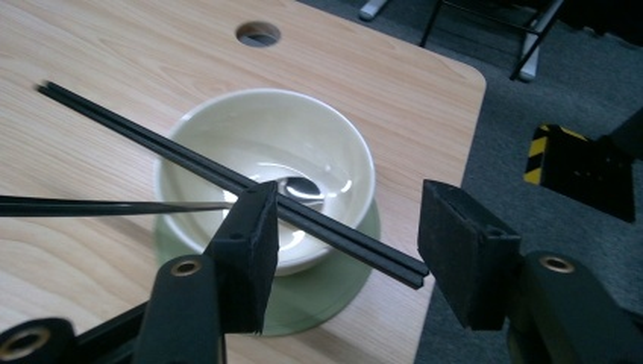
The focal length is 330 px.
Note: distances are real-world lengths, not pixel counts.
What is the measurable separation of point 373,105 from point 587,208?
1.185 metres

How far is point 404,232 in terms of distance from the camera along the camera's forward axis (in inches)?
9.91

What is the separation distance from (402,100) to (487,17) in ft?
5.445

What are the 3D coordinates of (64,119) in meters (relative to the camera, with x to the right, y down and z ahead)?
(-0.212, -0.053, 0.270)

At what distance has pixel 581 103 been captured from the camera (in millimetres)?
1440

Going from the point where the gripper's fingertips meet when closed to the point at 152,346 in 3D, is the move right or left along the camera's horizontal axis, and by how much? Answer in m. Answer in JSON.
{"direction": "left", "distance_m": 0.033}

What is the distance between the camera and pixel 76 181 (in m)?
0.241

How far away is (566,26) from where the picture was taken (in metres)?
1.791

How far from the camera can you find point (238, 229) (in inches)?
2.81

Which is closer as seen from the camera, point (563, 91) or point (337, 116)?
point (337, 116)

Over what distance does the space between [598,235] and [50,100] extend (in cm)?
139.9

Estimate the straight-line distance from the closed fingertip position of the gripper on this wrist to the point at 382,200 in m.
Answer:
0.158

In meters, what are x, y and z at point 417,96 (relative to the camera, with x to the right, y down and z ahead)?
(0.101, -0.090, 0.339)

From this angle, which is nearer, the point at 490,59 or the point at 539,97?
the point at 539,97

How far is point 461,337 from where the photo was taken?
33.11 inches

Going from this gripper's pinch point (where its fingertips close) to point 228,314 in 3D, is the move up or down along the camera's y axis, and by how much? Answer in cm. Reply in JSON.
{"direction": "down", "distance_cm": 2.0}

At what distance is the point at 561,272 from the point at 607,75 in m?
2.112

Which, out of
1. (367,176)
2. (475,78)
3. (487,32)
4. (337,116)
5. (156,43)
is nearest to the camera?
(367,176)

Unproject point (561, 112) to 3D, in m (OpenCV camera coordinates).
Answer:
(1.027, -0.298, 1.388)

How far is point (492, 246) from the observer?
2.67 inches

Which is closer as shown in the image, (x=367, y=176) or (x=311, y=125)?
(x=367, y=176)

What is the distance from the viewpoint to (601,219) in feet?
3.613

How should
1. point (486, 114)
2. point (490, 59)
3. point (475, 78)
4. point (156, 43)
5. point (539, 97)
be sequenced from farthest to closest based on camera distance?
point (490, 59)
point (539, 97)
point (486, 114)
point (475, 78)
point (156, 43)

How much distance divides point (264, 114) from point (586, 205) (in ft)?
4.327

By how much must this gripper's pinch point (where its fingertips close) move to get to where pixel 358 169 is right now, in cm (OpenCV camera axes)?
(1.5, -1.7, 9.3)

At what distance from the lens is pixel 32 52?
306 millimetres
